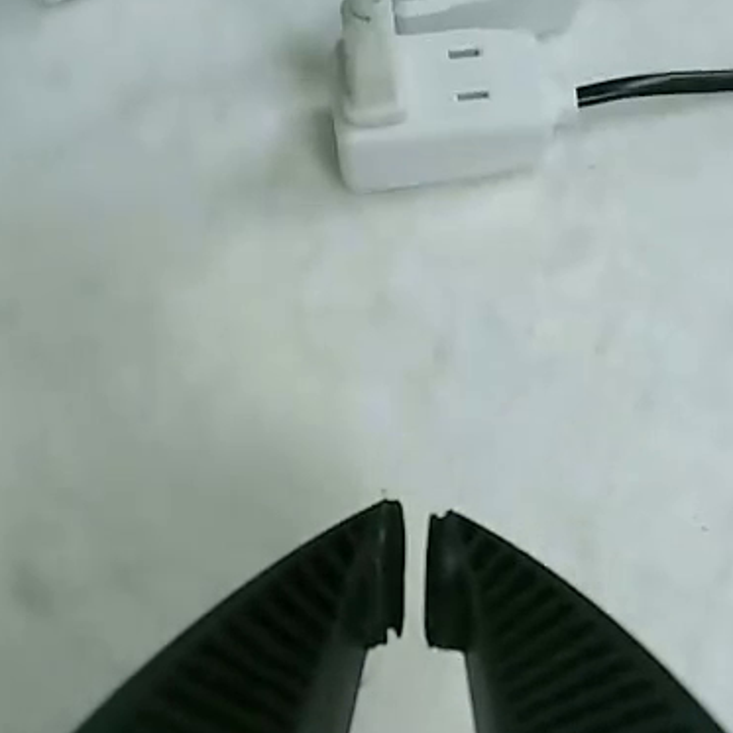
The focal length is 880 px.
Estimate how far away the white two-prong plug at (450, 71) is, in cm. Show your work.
True size: about 4.8 cm
Edges: (340, 71), (545, 71)
Apparent size = 545 - 340 = 205 px
Distance = focal length * true size / apparent size = 880 * 4.8 / 205 = 20.6 cm
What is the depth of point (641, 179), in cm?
21.4
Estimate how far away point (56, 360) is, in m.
0.197
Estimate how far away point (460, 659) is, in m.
0.175
